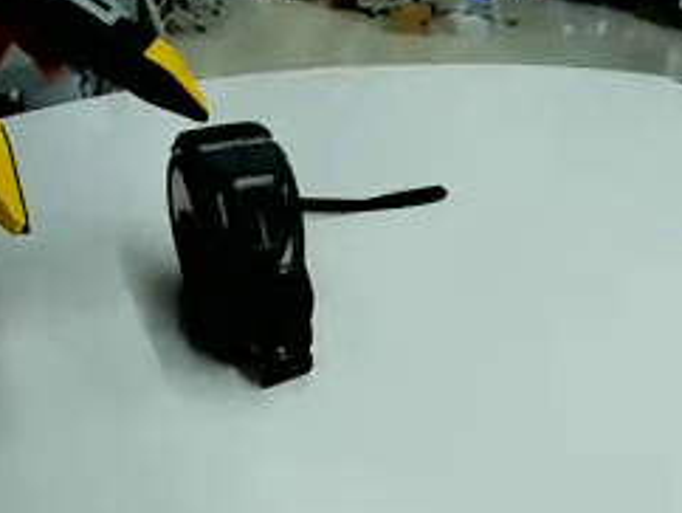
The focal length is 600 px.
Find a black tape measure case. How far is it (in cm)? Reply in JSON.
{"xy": [235, 204], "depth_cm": 22.5}
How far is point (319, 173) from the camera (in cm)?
41.1
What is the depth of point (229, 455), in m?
0.217
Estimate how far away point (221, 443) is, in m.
0.221
